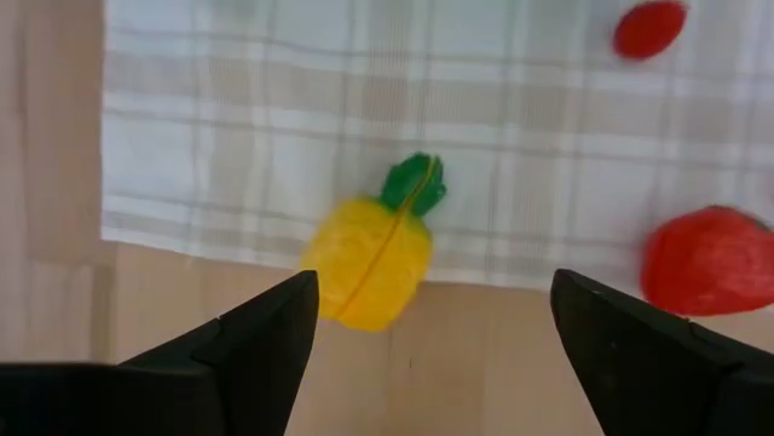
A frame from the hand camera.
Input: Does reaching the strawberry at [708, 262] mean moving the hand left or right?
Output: right
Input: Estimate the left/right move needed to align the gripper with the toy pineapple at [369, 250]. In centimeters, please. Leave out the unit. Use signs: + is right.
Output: -1.8
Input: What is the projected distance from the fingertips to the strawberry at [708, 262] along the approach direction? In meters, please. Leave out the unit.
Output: 0.035
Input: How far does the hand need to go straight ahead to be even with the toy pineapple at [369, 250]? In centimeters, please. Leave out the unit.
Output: 3.6
